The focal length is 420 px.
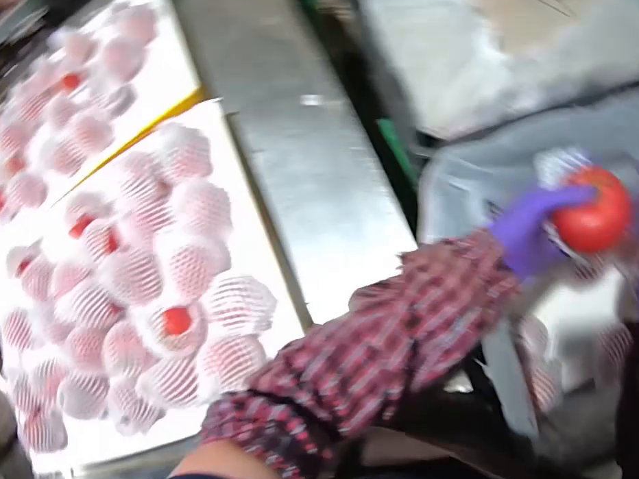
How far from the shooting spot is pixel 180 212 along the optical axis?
0.56 metres

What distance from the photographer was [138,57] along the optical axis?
728 mm

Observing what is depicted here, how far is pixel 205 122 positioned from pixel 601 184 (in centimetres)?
53.5

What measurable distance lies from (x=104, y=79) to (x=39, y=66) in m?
0.26

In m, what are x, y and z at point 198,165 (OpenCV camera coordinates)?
(-0.175, -0.106, 0.584)

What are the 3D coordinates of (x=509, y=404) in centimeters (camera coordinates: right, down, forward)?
(17.8, 15.5, 34.4)

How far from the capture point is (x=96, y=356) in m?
0.56

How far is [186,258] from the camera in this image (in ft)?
1.64

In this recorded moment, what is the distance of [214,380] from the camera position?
0.46m

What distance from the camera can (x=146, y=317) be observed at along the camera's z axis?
1.674 feet

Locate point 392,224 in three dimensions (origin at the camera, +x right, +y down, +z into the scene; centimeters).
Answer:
(9.3, -2.0, 53.5)

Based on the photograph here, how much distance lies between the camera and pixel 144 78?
70.7 cm

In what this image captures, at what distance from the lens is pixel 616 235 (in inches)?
11.38

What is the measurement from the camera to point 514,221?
321mm

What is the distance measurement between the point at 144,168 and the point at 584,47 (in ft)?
1.99
